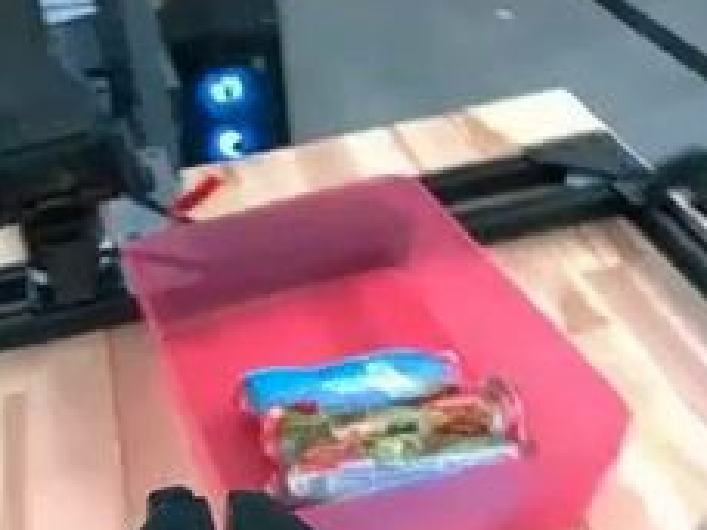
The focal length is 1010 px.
pixel (652, 351) depth estimate: 60.0 cm.
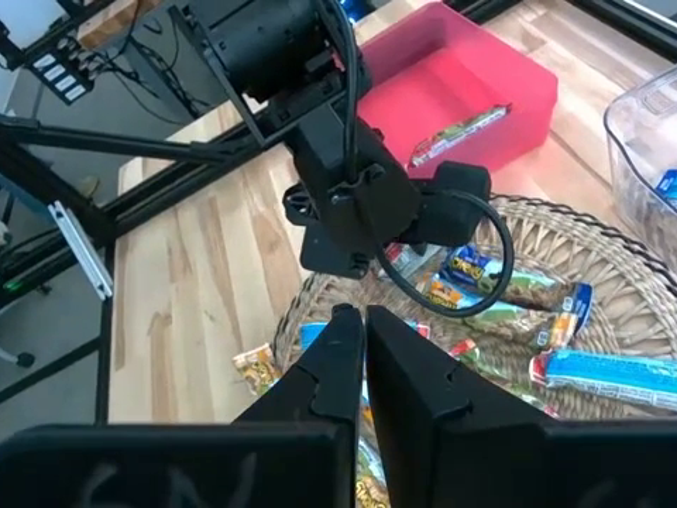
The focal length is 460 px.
pixel (492, 72) depth estimate: 54.0 cm.
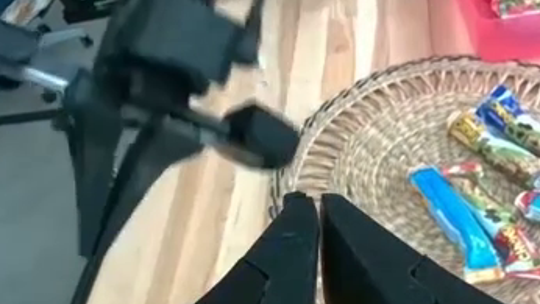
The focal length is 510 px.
pixel (262, 100) depth estimate: 66.3 cm.
